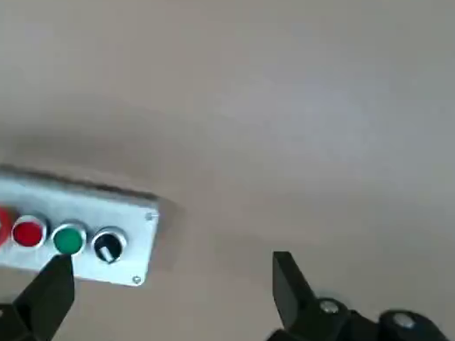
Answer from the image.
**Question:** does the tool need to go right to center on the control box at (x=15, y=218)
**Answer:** nope

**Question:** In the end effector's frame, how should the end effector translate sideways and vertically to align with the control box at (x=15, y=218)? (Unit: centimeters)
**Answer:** Go 14.2 cm left and 2.9 cm down.

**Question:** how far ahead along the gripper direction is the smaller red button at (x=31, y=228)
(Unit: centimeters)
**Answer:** 11.7 cm ahead.

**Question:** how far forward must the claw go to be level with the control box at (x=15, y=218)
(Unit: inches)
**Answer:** About 4.9 in.

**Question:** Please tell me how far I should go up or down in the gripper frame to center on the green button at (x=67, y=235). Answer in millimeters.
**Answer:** The gripper should go 42 mm down.

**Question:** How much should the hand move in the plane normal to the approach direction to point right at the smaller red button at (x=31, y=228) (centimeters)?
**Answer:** Shift 12.6 cm left and 3.5 cm down.

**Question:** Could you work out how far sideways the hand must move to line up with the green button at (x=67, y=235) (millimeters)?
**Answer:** 96 mm left or so.

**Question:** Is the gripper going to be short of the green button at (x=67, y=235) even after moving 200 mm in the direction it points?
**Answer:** nope

